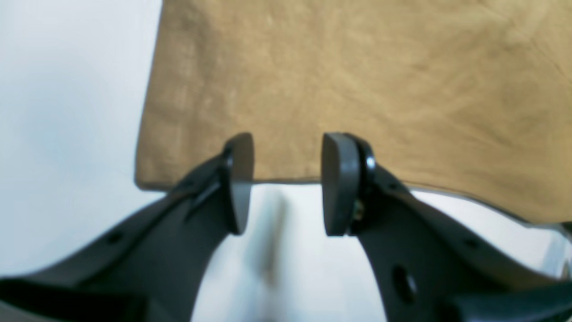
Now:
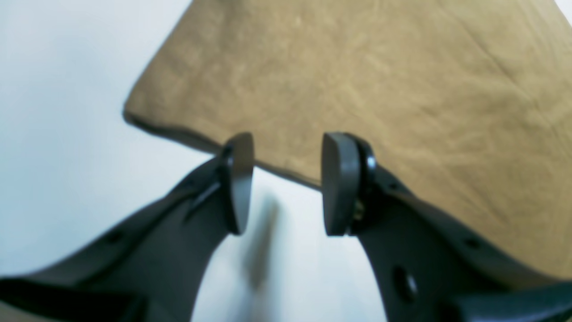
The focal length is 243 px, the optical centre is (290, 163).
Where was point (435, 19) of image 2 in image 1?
out of view
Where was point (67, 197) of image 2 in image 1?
out of view
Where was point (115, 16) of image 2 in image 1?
out of view
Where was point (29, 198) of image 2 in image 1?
out of view
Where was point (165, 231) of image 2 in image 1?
on the gripper
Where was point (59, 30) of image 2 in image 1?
out of view
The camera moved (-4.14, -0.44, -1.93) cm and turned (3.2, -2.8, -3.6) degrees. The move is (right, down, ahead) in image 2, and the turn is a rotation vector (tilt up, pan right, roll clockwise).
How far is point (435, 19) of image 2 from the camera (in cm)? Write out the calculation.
In image 1: out of view, so can't triangulate
Depth by eye ≈ 20.7 cm
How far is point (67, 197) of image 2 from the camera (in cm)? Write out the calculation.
In image 1: out of view, so can't triangulate
Depth by eye ≈ 13.2 cm
